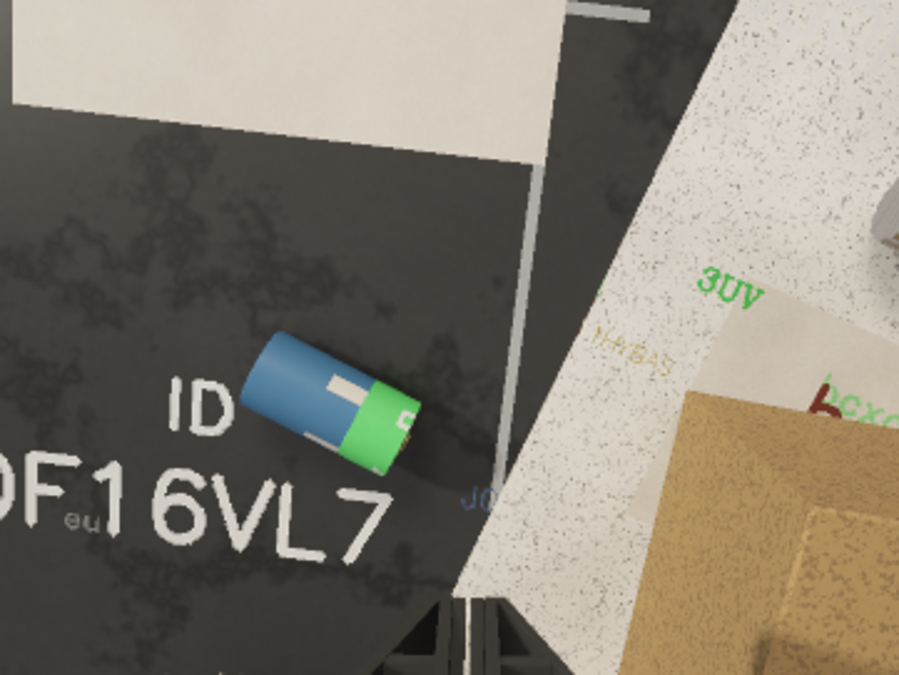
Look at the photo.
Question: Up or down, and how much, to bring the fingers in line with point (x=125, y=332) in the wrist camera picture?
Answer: 13 mm up

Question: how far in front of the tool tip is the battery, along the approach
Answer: about 117 mm

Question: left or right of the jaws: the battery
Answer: left

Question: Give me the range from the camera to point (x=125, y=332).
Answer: about 248 mm

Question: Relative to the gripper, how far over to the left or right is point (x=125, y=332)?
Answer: 114 mm left

